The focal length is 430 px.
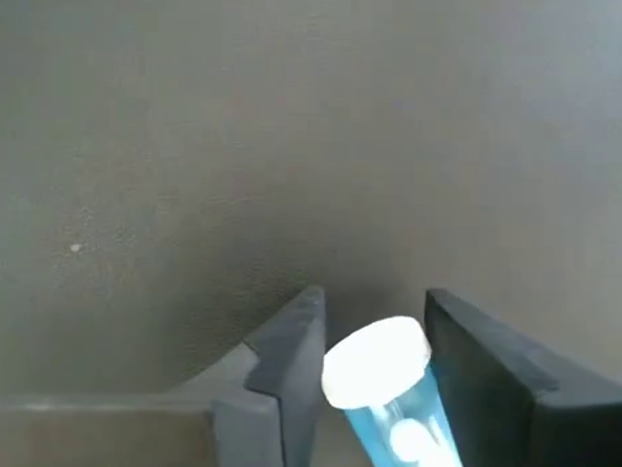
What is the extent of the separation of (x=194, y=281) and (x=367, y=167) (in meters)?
0.053

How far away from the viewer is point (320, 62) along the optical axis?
0.113m

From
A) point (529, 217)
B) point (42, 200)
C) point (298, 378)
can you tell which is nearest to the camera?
point (298, 378)

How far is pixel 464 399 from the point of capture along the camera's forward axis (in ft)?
0.254

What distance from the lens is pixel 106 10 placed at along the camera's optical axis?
104 millimetres

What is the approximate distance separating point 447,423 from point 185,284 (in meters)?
0.068

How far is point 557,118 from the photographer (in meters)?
0.127

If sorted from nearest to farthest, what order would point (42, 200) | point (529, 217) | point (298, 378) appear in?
point (298, 378) → point (42, 200) → point (529, 217)

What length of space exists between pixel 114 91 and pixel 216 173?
0.030 meters

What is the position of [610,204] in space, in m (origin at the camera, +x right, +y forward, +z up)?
(0.093, 0.130, 0.009)

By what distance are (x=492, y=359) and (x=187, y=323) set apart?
70mm

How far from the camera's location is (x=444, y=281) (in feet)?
0.389

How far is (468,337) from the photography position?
2.95 inches

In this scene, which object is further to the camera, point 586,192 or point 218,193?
point 586,192

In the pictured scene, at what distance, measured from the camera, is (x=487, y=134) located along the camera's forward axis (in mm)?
122

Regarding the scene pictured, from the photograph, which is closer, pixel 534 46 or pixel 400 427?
pixel 400 427

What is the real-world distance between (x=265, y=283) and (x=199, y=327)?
0.062 feet

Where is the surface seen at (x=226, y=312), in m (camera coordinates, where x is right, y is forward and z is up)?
(-0.021, 0.108, -0.019)

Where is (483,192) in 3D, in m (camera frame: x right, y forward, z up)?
(0.049, 0.121, 0.012)

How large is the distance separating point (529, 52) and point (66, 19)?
0.123 m

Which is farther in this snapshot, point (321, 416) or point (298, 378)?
point (321, 416)

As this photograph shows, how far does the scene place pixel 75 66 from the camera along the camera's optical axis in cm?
10.3

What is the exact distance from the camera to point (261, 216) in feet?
0.360
